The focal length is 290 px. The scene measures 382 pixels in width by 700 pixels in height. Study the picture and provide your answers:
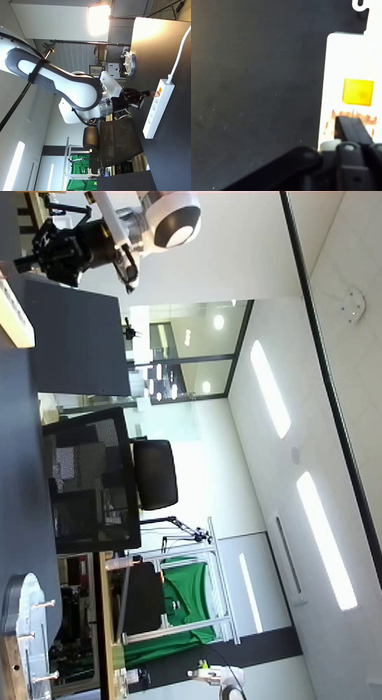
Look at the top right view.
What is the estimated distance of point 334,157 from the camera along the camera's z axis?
127mm

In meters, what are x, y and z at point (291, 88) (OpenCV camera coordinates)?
(0.005, -0.006, 0.263)

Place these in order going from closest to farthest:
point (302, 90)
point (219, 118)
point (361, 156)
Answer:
point (361, 156)
point (302, 90)
point (219, 118)

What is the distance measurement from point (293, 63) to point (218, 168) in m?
0.14

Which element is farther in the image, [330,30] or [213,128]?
[213,128]

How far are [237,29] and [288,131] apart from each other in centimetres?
10.5

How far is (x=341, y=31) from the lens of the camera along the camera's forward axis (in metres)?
0.24

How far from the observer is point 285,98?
26.7cm

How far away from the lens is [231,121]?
0.960 ft

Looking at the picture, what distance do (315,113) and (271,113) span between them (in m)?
0.04

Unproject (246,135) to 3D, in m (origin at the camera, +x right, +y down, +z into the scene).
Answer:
(-0.039, 0.040, 0.291)

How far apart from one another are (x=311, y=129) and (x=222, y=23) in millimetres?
128

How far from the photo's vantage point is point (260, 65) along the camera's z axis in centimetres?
26.8

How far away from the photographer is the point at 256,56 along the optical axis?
0.27 meters

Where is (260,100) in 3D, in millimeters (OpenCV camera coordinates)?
(-24, 5, 277)

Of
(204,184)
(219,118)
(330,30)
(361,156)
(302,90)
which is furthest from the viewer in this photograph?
(204,184)

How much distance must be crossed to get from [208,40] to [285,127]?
0.362 feet

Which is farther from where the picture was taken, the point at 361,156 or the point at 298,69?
the point at 298,69

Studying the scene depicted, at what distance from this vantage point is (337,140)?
0.490 ft

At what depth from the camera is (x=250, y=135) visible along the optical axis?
0.949 feet

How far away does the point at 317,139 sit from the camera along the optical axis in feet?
0.87

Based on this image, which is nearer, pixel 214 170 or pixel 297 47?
pixel 297 47
